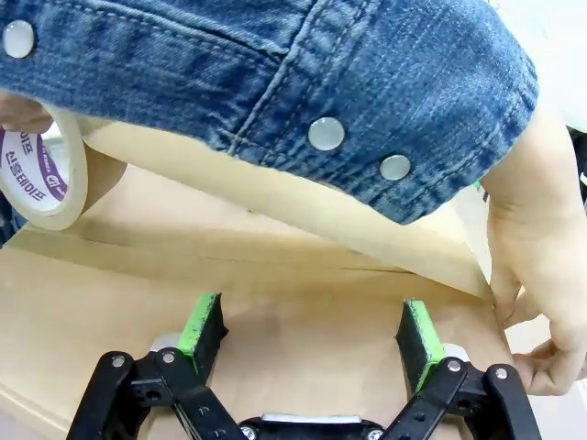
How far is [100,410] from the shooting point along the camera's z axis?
2.71 inches

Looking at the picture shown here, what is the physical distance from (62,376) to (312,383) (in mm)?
105

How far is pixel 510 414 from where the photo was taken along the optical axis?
68mm

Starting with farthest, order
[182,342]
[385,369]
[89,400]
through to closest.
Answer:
1. [385,369]
2. [182,342]
3. [89,400]

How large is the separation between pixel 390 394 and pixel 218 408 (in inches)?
2.80

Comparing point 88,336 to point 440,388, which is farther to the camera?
point 88,336

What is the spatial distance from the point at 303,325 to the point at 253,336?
0.074ft

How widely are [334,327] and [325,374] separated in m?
0.025

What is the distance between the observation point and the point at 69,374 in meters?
0.107

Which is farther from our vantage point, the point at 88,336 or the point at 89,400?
the point at 88,336

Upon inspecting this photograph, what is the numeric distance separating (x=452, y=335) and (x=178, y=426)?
0.123m

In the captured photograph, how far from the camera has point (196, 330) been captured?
10.8 cm

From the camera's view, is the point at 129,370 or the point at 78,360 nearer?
the point at 129,370

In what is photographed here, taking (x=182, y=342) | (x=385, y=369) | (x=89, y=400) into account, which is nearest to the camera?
(x=89, y=400)

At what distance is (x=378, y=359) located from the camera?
0.128 m

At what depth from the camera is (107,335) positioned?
13.0 centimetres

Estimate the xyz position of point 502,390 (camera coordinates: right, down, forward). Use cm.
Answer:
(6.2, 4.9, 7.6)

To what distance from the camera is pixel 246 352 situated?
0.425 ft

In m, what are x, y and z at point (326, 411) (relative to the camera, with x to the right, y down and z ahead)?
(0.012, 0.068, 0.108)

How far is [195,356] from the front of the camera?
0.100 metres

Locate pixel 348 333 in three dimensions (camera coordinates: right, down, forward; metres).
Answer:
(0.024, 0.048, 0.140)

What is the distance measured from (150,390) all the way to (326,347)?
0.243ft

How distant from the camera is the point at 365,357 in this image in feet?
0.422
